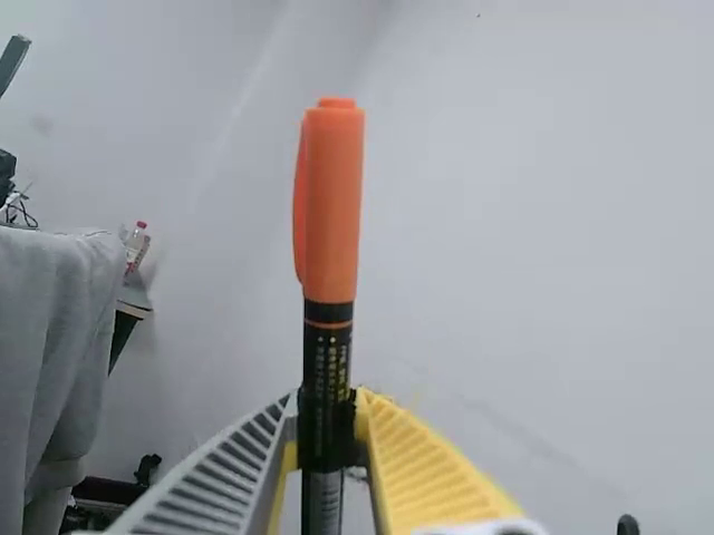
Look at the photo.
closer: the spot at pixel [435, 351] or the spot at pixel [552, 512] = spot at pixel [552, 512]
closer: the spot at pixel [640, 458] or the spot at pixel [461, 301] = spot at pixel [640, 458]
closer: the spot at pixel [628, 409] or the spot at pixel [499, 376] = spot at pixel [628, 409]
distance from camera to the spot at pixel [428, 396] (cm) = 82.1
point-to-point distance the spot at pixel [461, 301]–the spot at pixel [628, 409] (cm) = 28.3
